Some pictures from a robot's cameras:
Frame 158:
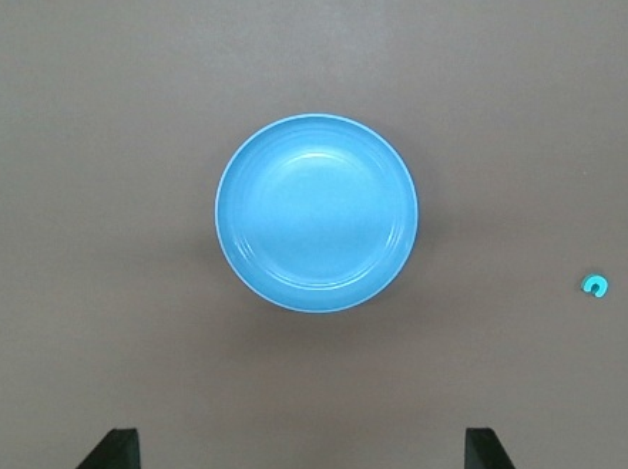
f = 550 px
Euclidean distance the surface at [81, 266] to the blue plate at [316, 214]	249 millimeters
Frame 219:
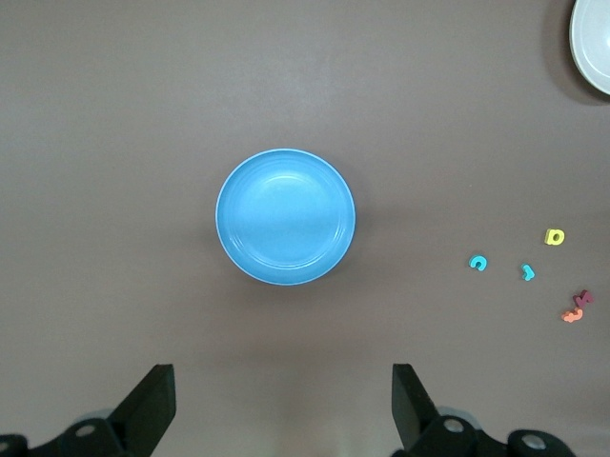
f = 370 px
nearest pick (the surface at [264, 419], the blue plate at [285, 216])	the blue plate at [285, 216]
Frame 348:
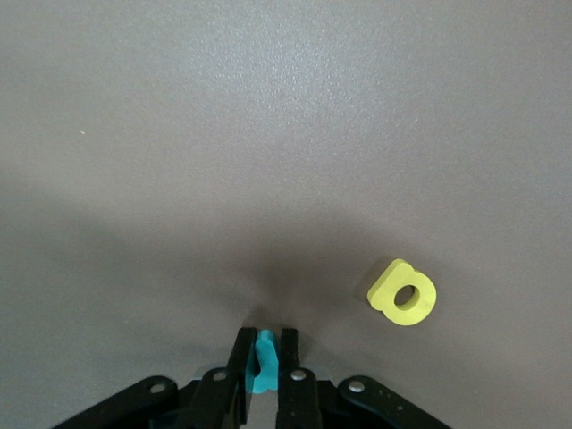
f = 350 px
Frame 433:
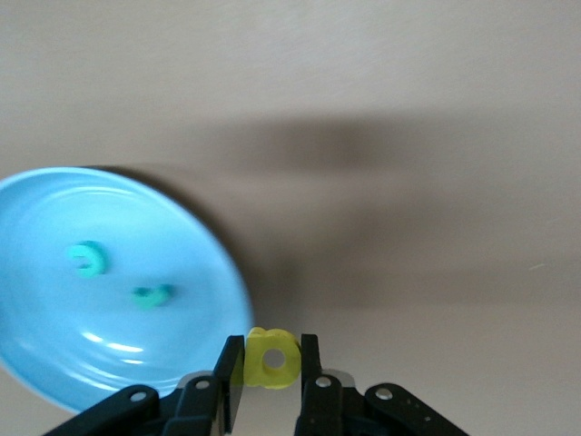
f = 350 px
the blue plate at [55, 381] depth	266 millimeters
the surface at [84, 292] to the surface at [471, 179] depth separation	46 millimeters
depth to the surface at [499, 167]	198 millimeters
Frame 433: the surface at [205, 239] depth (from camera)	209 millimeters
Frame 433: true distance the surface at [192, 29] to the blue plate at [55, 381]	270 millimeters
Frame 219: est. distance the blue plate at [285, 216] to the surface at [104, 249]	277 millimeters
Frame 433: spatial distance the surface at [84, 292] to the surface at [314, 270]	164 millimeters
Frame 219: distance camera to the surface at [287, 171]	525 millimeters
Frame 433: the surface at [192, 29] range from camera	188 millimeters
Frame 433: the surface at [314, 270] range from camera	231 millimeters
